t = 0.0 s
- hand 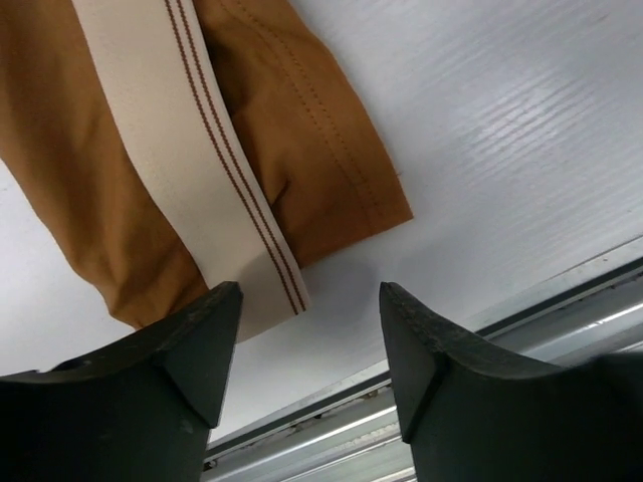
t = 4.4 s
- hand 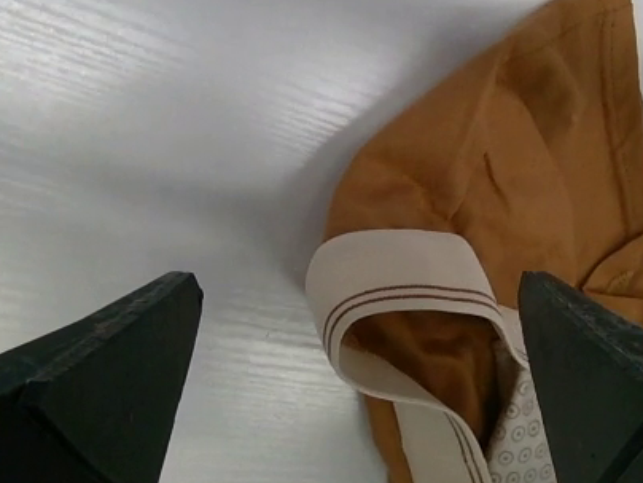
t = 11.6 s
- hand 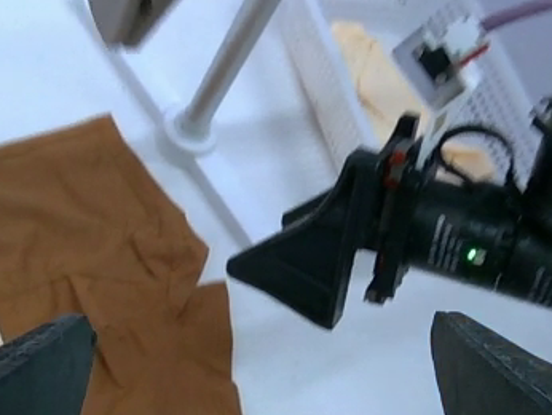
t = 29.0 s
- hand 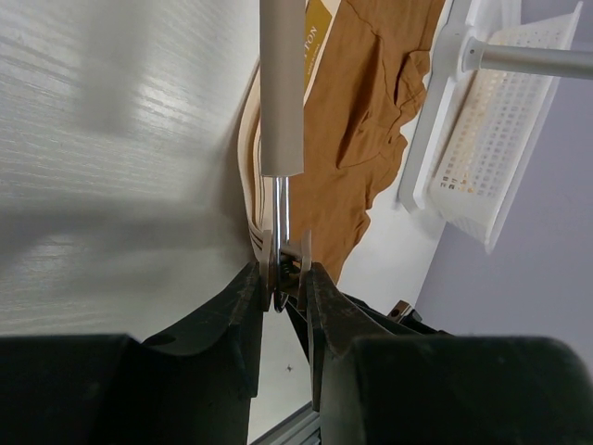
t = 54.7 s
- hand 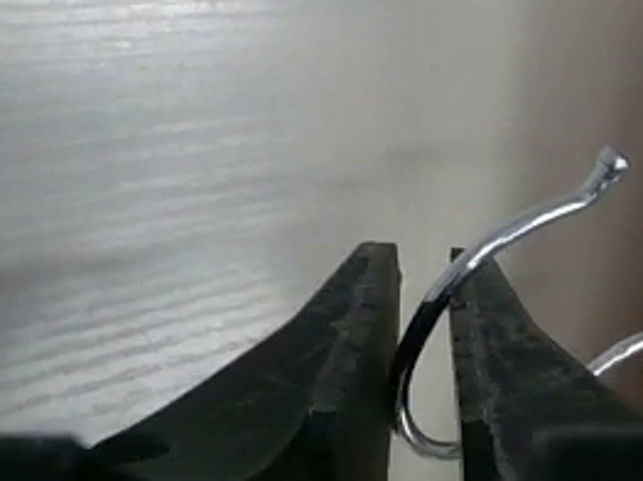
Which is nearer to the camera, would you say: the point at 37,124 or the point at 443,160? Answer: point at 37,124
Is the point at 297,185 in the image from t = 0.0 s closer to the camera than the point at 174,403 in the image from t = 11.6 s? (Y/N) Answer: Y.
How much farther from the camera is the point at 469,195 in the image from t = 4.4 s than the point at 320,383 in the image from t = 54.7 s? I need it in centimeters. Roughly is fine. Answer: 13
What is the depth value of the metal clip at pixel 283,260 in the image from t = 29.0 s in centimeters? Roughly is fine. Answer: 14
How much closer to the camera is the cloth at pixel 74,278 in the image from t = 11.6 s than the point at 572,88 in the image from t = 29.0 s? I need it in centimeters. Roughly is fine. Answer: 23
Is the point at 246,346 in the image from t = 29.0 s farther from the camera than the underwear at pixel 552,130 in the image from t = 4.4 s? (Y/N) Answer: N.
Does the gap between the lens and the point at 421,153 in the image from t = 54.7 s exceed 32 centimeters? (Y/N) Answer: N.
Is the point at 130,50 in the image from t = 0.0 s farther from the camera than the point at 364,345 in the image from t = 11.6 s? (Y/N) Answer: N.
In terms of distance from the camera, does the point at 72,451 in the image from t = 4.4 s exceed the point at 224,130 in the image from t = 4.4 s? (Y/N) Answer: N.
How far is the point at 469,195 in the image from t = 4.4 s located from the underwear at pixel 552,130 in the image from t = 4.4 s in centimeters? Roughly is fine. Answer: 5
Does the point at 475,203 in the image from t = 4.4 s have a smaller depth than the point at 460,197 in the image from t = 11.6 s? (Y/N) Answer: Y.
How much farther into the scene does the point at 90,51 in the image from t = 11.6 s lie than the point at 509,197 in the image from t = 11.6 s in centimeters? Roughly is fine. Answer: 29
